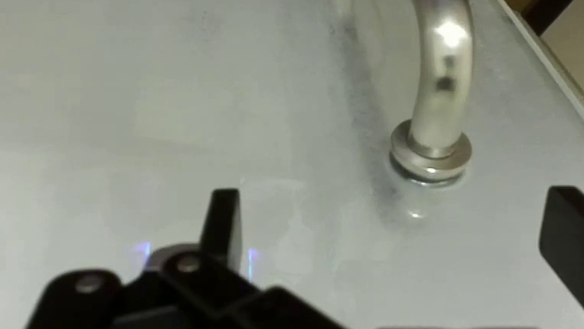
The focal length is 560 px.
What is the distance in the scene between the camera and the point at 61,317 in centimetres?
9.8

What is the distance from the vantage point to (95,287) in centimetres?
10.5

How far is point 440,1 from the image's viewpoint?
204 millimetres

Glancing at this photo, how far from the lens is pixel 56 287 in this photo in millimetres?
106

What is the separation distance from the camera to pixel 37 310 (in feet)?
0.33

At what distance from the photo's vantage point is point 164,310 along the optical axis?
111 mm

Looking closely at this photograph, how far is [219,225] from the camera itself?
0.13m

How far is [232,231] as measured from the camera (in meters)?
0.13

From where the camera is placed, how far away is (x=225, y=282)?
0.357 ft
